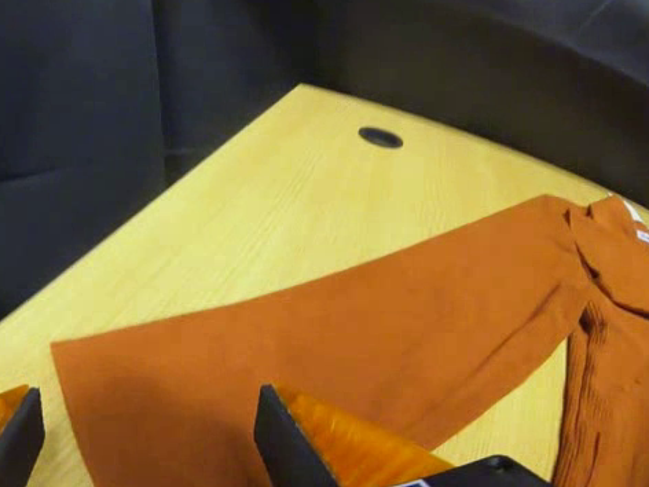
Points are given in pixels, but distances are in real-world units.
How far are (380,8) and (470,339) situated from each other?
44.9cm

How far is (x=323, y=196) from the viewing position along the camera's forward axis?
34.7 centimetres

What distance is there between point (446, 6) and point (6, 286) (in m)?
0.73

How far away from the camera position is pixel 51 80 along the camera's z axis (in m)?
0.42

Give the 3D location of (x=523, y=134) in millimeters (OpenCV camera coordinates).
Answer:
(288, -156, 550)

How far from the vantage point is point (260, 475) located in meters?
0.15

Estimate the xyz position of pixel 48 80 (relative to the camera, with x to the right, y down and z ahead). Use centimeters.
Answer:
(-31.8, -23.0, 42.0)

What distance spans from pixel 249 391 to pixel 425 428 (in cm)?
8.5

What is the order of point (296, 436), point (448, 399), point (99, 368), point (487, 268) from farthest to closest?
point (487, 268) > point (448, 399) > point (99, 368) > point (296, 436)

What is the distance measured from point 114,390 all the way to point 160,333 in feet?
0.13

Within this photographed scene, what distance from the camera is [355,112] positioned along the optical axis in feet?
1.81

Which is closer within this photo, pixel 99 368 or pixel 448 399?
pixel 99 368

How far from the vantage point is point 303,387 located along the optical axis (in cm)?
18.9

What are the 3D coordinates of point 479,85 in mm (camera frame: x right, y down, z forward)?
(220, -218, 522)

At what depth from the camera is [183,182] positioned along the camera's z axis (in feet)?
1.02

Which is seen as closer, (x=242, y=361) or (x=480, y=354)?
(x=242, y=361)

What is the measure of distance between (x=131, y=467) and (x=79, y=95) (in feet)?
1.67

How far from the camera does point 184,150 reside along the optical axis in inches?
24.67

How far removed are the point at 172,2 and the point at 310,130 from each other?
29.3cm

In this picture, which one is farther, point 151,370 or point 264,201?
point 264,201

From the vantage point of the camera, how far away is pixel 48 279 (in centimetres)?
54.8

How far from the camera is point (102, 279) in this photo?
0.681 ft

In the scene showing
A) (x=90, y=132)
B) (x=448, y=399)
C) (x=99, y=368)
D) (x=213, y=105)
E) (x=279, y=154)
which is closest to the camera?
(x=99, y=368)
